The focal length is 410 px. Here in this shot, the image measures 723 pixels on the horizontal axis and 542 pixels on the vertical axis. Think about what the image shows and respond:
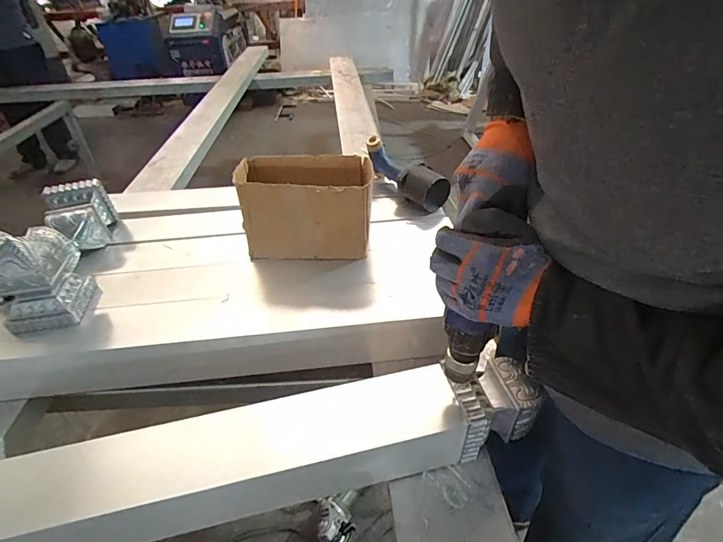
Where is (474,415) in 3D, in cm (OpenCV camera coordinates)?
(14.5, 18.7, 52.4)

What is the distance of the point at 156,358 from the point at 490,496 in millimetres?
530

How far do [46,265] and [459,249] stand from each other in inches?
25.04

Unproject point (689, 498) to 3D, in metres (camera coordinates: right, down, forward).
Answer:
(0.366, 0.253, 0.453)

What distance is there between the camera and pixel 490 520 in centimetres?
52.2

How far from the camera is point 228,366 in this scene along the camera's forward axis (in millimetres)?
694

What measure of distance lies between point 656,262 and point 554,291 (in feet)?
0.348

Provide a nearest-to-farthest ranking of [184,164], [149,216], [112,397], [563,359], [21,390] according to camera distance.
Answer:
1. [563,359]
2. [21,390]
3. [112,397]
4. [149,216]
5. [184,164]

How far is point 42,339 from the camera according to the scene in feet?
2.206

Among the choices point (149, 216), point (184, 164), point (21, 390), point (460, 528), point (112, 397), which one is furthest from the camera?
point (184, 164)

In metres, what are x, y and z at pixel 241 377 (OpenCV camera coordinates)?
(-0.213, 0.190, 0.721)

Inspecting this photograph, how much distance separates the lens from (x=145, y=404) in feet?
2.594

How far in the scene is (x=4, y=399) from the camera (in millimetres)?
679

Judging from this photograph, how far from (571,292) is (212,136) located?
5.444 ft

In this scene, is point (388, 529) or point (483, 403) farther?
point (388, 529)

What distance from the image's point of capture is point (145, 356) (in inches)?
24.96

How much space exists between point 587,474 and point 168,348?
2.043 ft

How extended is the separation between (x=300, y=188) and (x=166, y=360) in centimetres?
35.4

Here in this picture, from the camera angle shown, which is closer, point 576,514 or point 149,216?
point 576,514

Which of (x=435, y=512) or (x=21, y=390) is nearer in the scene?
(x=435, y=512)

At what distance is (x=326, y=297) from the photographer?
742mm

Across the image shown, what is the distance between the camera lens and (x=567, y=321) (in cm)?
36.2

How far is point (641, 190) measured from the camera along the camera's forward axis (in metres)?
0.235
